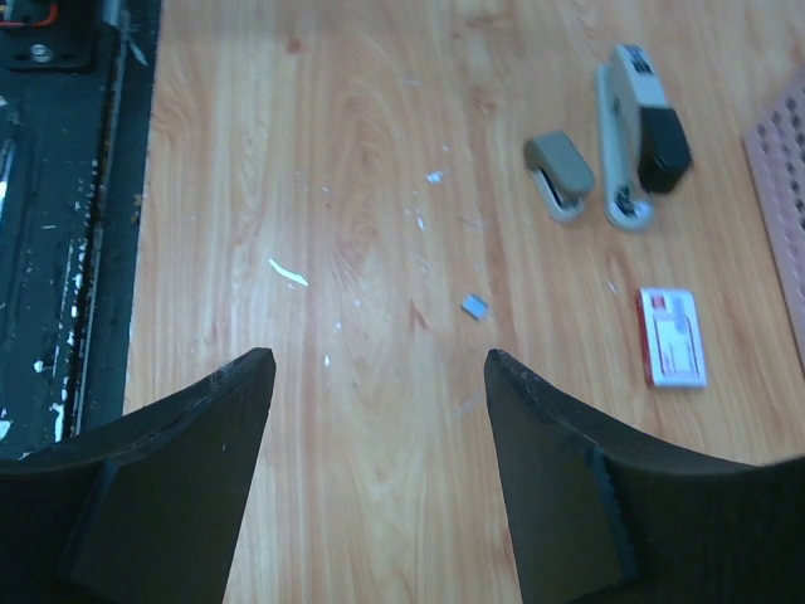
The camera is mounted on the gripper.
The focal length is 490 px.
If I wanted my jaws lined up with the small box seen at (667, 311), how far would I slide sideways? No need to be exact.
Roughly 20 centimetres to the right for the small box seen at (667, 311).
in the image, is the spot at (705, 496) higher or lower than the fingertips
The spot at (705, 496) is lower in the image.
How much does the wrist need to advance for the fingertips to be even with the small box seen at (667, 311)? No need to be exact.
Approx. 14 centimetres.
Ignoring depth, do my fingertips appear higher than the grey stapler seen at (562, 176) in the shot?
No.
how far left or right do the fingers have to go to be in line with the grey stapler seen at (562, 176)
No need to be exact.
About 12 centimetres to the right.
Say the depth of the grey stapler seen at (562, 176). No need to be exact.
Estimated at 35 centimetres.
